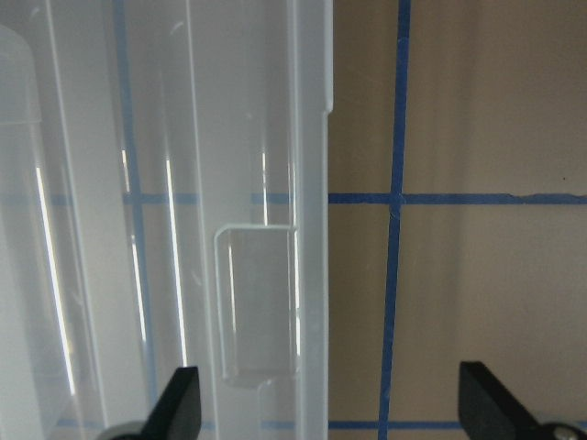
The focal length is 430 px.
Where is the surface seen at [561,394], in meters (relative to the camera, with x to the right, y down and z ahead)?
(0.273, 0.179, 0.434)

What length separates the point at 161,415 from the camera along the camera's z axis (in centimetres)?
11.4

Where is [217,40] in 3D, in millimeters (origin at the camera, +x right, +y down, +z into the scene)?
(-65, -151, 360)

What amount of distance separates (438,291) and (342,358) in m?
0.116

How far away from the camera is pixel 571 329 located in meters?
0.417

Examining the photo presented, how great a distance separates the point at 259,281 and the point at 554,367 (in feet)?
1.012

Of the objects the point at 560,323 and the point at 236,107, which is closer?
the point at 236,107

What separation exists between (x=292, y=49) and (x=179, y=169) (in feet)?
0.472

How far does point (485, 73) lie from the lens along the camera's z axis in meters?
0.363

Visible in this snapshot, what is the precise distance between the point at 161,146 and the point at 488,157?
0.953ft

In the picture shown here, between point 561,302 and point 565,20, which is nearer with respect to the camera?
point 565,20

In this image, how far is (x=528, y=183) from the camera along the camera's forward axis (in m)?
0.384

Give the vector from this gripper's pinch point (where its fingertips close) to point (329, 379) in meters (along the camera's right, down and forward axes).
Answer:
(0.023, 0.105, 0.272)

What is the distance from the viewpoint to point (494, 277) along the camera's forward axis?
1.328 feet

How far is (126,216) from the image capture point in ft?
1.294

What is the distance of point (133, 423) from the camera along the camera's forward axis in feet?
1.456

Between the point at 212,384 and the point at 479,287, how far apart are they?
281mm

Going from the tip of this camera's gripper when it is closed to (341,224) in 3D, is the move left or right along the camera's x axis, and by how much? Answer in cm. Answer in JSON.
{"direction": "right", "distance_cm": 3.1}

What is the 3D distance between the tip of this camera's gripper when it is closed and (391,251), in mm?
254

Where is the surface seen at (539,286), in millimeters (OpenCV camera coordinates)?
(233, 63, 406)

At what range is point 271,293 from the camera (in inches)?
16.17

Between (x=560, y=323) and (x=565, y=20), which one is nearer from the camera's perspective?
(x=565, y=20)

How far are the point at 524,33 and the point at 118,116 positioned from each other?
35.3cm

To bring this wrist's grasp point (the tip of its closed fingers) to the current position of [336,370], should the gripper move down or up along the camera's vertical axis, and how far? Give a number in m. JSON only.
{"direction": "down", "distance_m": 0.094}

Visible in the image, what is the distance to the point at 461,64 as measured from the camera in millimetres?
362
